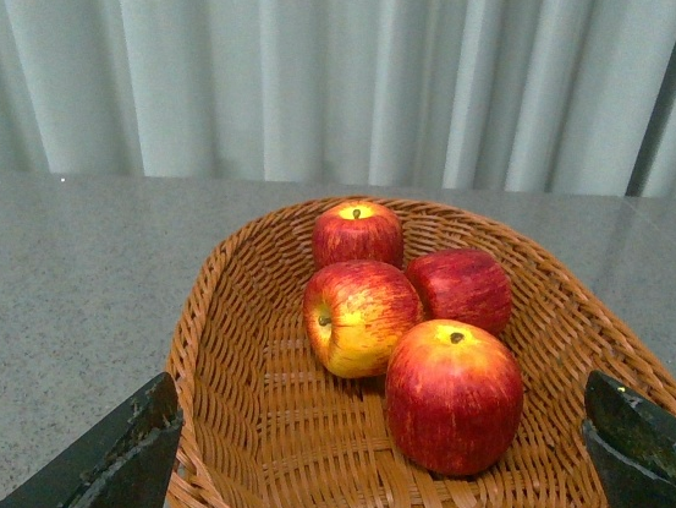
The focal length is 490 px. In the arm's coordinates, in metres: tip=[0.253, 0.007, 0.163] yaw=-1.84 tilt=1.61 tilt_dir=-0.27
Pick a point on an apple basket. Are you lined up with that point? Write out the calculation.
Apple basket: pixel (292, 471)
Going straight down, the gripper lands: below the image
Error right in the image ≈ -0.023 m
Error up in the image ≈ 0.091 m
Image right, in the arm's axes = (cos(yaw), sin(yaw)) = (cos(-1.84), sin(-1.84)) = (-0.266, -0.964)
Image up, in the arm's axes = (-sin(yaw), cos(yaw)) = (0.964, -0.266)
Move = error right × image right + error up × image up = -0.023 × (-0.266, -0.964) + 0.091 × (0.964, -0.266) = (0.094, -0.002) m
New position = tip + move = (0.253, 0.007) + (0.094, -0.002) = (0.347, 0.005) m
Length of the move = √(0.094² + (-0.002)²) = 0.094 m
Lined up (within 0.02 m)? 0.094 ≥ 0.02, so no
